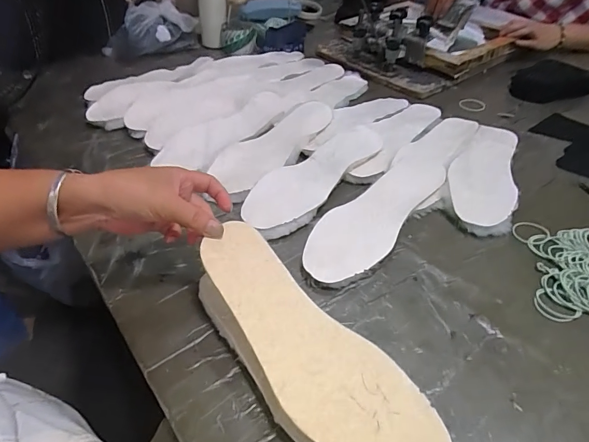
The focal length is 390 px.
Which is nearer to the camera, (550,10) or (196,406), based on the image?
(196,406)

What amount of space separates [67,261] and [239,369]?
1.892 feet

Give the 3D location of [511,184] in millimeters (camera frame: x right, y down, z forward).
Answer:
(295, -50, 527)

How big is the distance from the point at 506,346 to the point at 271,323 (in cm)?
22.7

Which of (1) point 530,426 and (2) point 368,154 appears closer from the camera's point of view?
(1) point 530,426

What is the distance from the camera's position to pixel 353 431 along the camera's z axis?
28.1 cm

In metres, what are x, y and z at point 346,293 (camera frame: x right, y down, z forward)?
(0.056, 0.079, 0.420)

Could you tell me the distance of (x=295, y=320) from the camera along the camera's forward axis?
341 mm

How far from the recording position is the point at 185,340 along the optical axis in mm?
379

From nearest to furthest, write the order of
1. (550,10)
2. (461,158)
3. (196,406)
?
1. (196,406)
2. (461,158)
3. (550,10)

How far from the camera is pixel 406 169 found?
54.8 centimetres

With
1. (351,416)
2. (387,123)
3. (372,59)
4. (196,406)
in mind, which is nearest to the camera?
(351,416)

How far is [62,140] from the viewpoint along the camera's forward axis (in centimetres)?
69.0

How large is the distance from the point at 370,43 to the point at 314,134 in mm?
371

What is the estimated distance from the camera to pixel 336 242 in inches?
17.84

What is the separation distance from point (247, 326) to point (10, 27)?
1008 mm

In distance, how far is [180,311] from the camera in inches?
15.87

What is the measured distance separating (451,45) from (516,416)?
32.43 inches

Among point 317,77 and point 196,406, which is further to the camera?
point 317,77

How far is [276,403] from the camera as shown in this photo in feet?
0.978

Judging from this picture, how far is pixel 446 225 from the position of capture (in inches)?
19.70

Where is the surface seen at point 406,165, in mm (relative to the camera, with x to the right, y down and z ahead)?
(161, -80, 557)
